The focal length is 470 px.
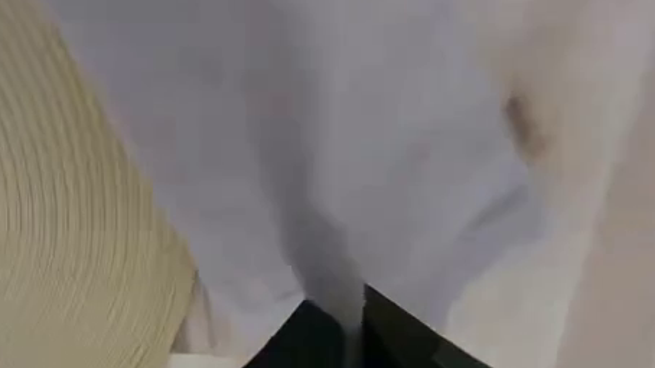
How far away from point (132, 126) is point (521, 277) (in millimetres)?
167

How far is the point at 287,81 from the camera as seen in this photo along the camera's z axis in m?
0.17

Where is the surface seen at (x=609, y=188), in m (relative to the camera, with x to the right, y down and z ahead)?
(0.106, 0.002, 0.184)

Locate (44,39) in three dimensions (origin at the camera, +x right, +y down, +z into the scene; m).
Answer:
(-0.101, -0.051, 0.163)

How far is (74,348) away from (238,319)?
0.08 meters

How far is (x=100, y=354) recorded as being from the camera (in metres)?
0.21

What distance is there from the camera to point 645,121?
0.18 metres

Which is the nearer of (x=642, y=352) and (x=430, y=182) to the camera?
(x=430, y=182)

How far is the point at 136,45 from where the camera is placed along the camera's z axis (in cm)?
16.5

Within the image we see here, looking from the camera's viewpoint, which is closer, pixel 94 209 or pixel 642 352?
pixel 94 209

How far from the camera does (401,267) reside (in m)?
0.19

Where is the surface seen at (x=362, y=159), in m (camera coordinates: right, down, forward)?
(0.013, -0.009, 0.178)

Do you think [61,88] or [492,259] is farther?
[492,259]

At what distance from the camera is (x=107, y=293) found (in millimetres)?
196

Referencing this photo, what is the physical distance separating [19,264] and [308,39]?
15.4 cm

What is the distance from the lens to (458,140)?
0.577 feet

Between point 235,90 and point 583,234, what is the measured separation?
0.15 m

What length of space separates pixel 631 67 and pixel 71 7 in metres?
0.19

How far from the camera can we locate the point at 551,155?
0.18 meters

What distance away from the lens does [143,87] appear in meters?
0.17

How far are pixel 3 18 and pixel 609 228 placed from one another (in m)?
0.24
